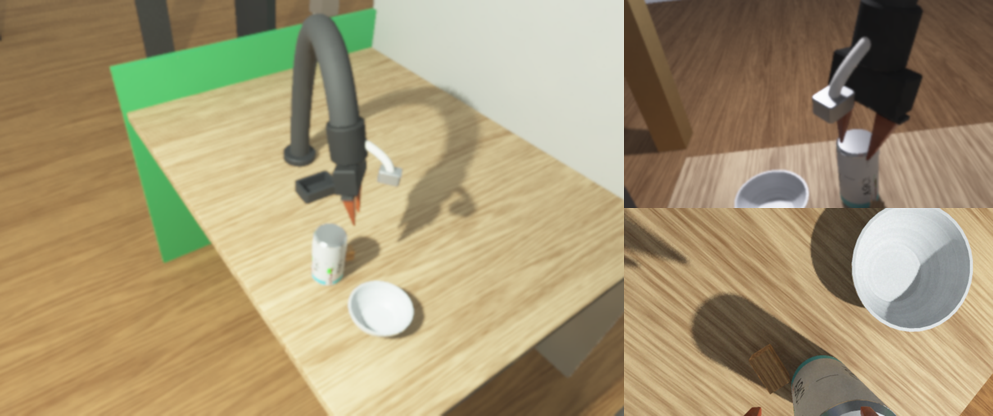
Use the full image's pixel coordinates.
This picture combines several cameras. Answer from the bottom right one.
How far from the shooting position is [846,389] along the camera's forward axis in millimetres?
145

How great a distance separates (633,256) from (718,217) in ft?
0.30

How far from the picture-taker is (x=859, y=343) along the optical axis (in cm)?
25.1

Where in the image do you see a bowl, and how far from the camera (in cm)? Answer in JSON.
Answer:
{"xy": [912, 267], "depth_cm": 25.1}

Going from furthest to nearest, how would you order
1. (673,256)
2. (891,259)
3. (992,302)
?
1. (992,302)
2. (891,259)
3. (673,256)

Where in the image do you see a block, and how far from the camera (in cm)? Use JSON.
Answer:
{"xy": [769, 368], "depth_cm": 21.1}

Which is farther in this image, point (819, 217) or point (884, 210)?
point (819, 217)

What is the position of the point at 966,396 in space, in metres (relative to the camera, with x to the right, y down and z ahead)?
(0.188, 0.100, 0.269)

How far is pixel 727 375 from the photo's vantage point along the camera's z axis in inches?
9.25

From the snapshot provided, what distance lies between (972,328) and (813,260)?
20.5cm

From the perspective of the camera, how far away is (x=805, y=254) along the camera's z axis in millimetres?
240

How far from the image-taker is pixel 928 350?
0.856ft

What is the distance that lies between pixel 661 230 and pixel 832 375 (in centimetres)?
21.4

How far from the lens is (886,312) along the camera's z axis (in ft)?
0.77

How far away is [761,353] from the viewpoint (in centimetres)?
21.1

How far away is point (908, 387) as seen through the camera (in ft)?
0.85

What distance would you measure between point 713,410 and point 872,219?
9.66 inches

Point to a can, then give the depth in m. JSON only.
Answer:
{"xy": [831, 390], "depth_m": 0.148}

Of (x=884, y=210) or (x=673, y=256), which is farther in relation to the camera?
(x=673, y=256)

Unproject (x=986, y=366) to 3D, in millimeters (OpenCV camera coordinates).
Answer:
(214, 65, 271)
